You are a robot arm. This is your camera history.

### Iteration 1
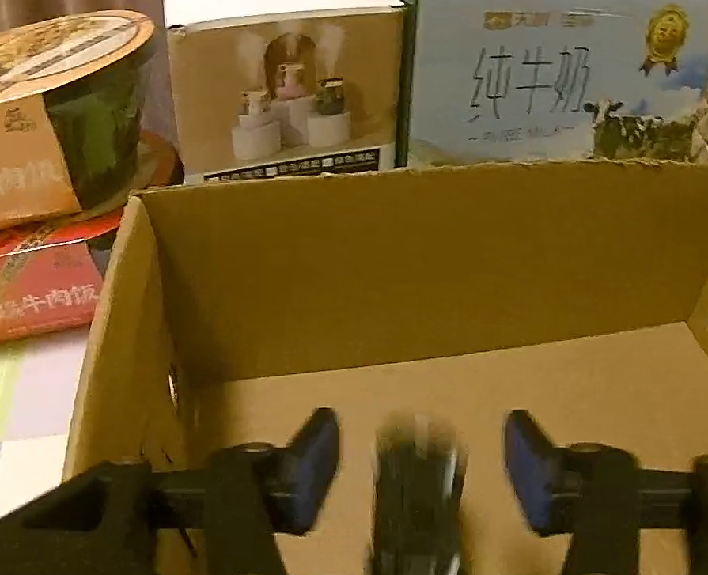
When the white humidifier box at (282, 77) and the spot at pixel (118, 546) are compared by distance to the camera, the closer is the spot at pixel (118, 546).
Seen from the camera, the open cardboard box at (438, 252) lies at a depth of 28.6 cm.

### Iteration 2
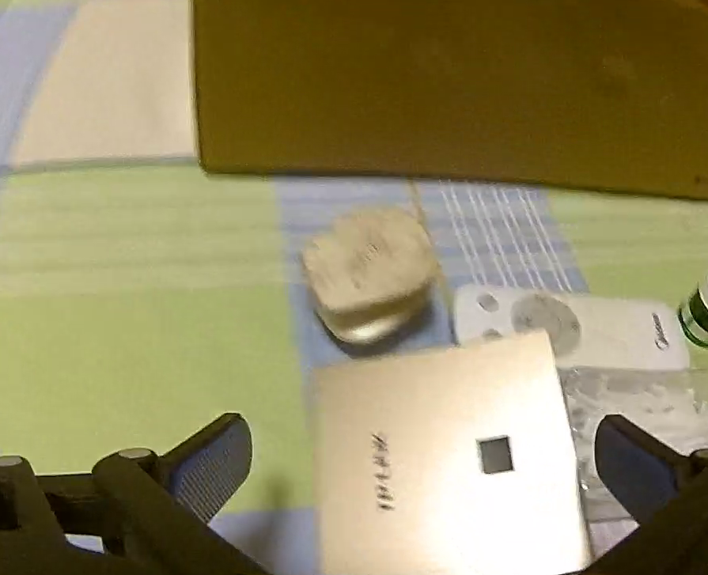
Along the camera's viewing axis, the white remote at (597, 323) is 24.4 cm out.

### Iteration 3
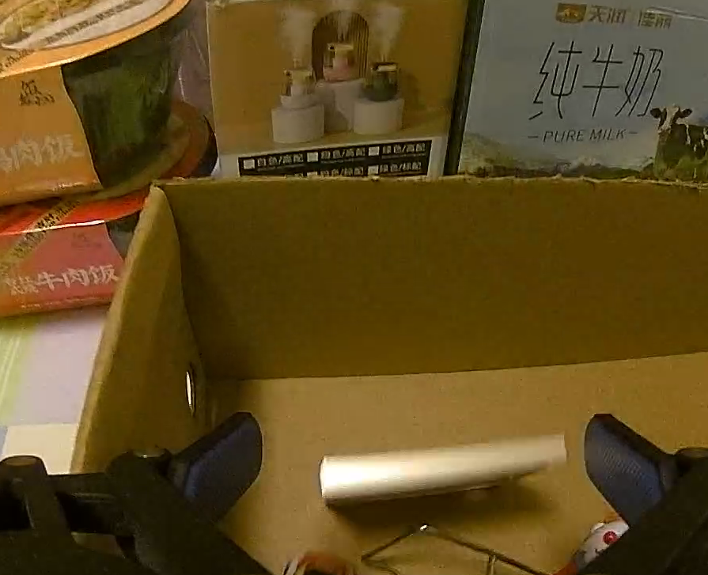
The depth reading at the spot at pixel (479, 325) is 28.8 cm.
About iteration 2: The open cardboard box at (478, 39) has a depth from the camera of 22.4 cm.
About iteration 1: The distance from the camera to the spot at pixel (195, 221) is 25.4 cm.
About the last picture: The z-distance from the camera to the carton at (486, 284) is 26.7 cm.
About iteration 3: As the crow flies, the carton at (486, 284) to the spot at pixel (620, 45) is 16.5 cm.
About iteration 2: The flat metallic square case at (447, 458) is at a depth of 13.6 cm.
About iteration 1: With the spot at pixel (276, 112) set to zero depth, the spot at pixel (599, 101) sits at 5.5 cm.
